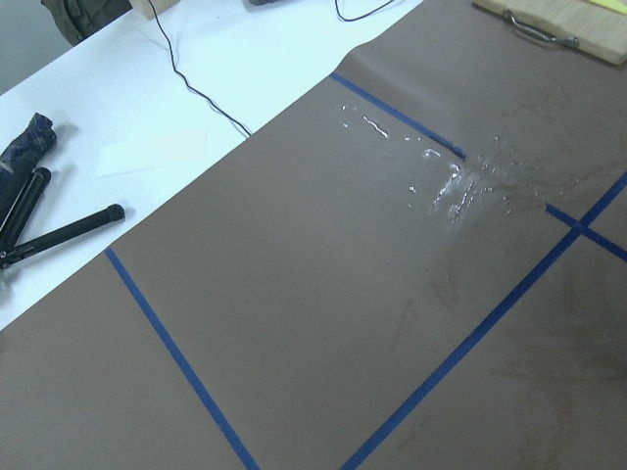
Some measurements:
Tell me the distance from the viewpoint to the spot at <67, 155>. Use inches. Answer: 34.5 inches
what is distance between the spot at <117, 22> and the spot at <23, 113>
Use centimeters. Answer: 31.2 centimeters
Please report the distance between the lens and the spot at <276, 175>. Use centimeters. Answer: 60.6 centimeters
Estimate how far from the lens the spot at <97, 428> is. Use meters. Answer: 0.480 meters
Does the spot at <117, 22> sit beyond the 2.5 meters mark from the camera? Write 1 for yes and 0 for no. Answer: 0
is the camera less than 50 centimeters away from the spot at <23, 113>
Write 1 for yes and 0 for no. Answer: 0
